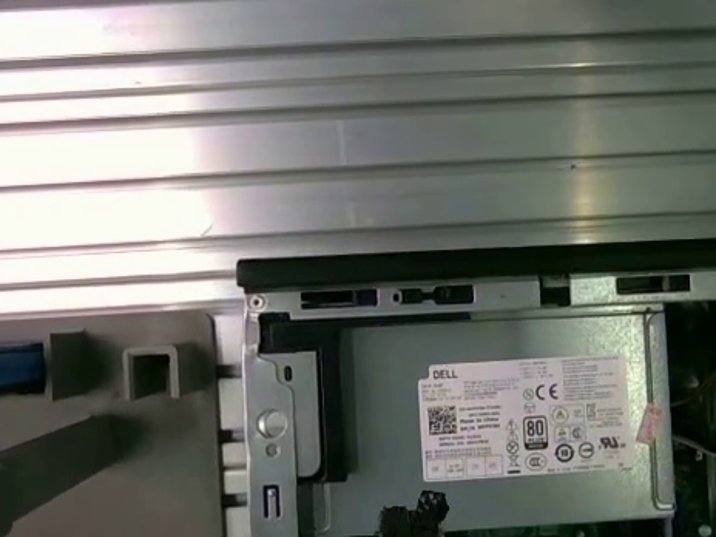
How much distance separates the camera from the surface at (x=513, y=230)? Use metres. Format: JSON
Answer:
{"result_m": 0.383}
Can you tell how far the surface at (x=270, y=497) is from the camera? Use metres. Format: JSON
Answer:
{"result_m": 0.205}
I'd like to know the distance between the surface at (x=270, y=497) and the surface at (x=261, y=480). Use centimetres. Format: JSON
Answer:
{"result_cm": 0.7}
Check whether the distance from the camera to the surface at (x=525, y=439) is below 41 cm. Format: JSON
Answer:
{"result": true}
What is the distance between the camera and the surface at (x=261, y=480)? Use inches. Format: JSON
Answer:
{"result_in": 8.1}
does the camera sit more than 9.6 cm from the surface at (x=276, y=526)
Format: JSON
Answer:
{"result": true}
